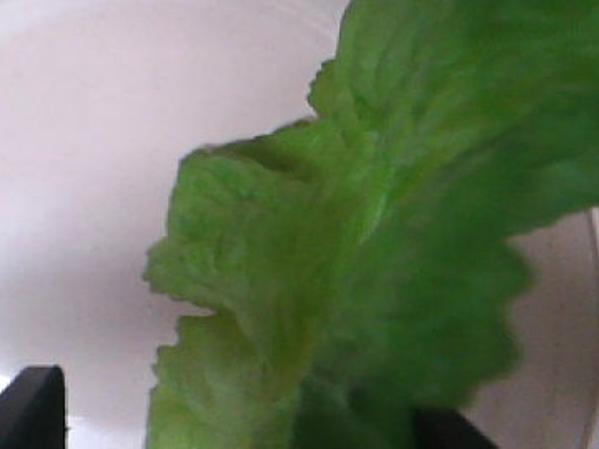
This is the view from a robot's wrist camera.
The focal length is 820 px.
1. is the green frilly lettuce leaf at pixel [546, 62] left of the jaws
No.
